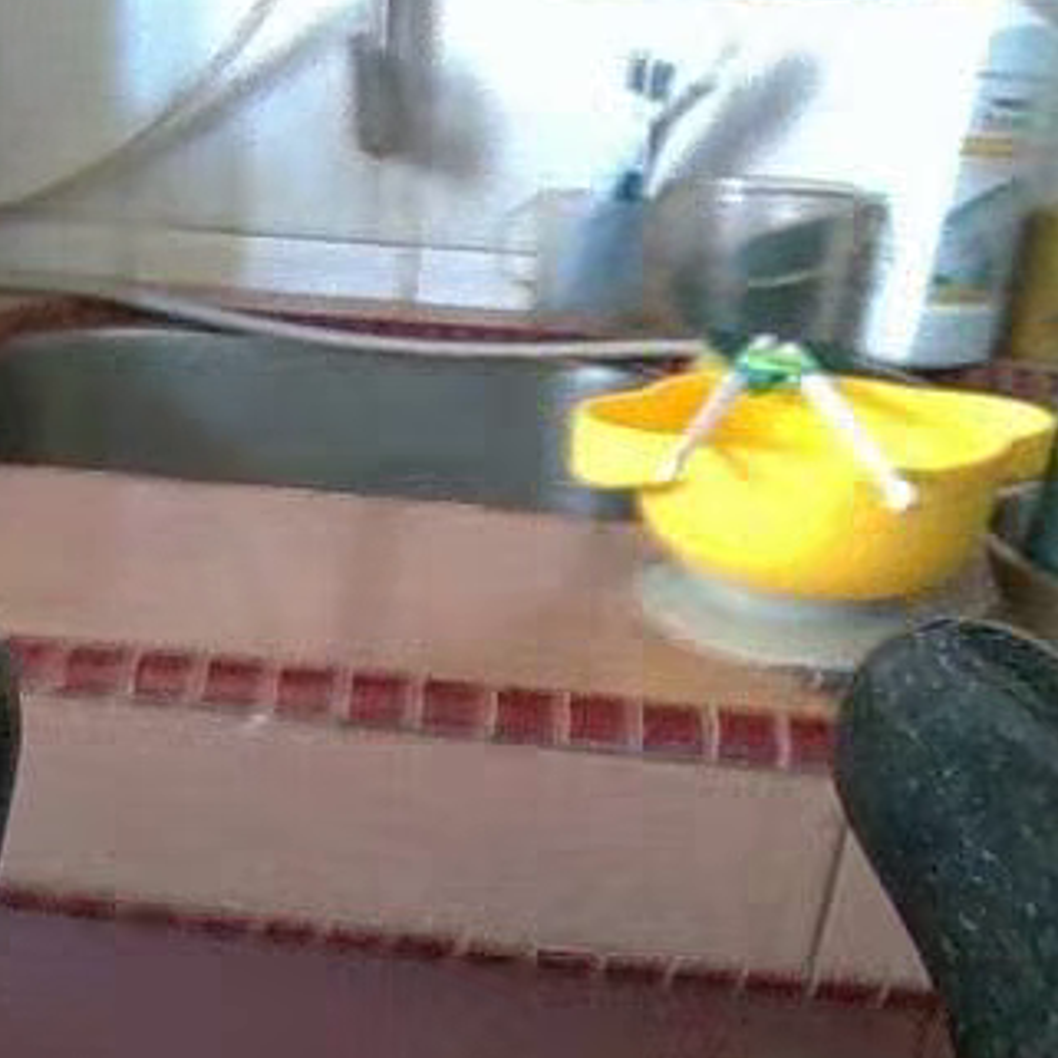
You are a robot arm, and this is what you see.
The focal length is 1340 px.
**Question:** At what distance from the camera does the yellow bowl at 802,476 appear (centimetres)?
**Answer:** 35.5 cm

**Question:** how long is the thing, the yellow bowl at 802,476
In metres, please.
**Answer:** 0.118 m

